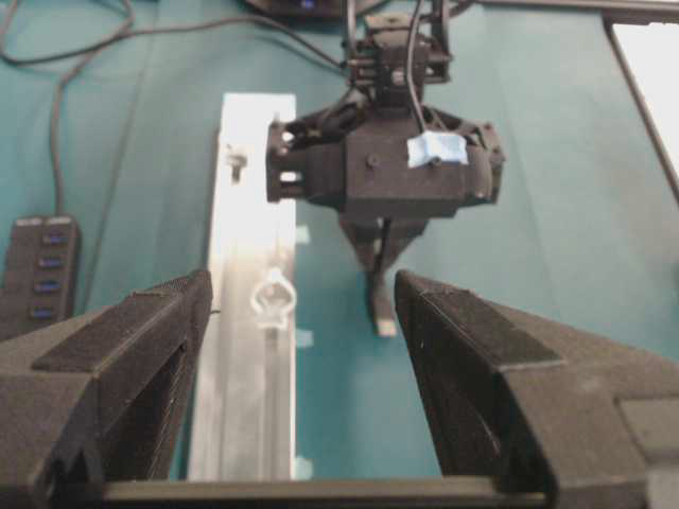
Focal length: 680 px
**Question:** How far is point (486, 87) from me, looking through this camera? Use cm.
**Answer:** 64.0 centimeters

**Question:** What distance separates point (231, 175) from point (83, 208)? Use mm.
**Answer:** 118 millimeters

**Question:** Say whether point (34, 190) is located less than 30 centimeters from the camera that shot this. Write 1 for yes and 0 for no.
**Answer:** 0

